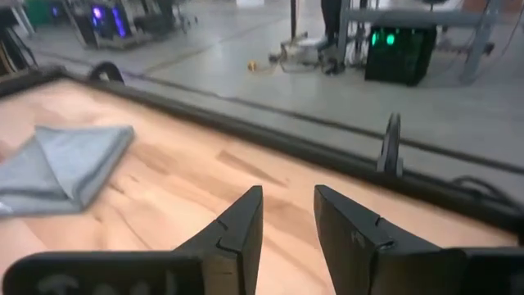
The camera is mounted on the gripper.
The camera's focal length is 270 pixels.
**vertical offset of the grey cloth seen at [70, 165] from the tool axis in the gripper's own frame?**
Down 7.2 centimeters

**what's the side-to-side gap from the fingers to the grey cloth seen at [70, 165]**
Left 23.9 centimeters

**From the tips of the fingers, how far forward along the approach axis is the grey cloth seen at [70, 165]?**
Roughly 18.8 centimeters

